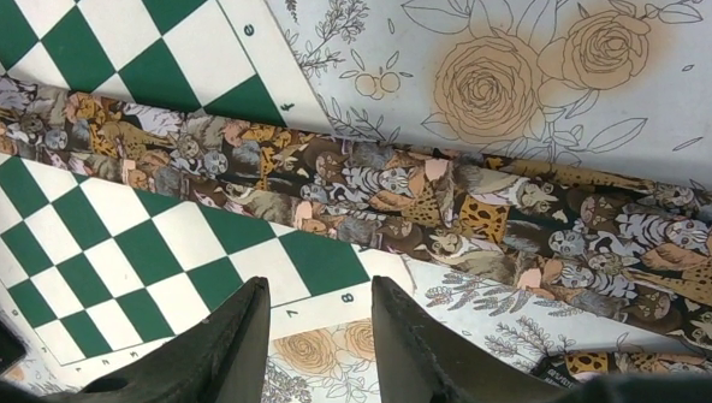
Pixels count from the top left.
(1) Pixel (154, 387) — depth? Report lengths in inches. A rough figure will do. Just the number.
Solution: 3
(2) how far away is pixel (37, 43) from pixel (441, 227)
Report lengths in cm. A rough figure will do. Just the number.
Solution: 23
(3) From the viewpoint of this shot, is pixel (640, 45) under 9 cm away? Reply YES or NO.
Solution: NO
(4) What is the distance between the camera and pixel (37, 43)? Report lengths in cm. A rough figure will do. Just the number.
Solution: 27
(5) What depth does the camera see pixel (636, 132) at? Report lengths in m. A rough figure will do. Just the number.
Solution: 0.19
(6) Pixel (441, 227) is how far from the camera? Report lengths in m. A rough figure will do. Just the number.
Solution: 0.21
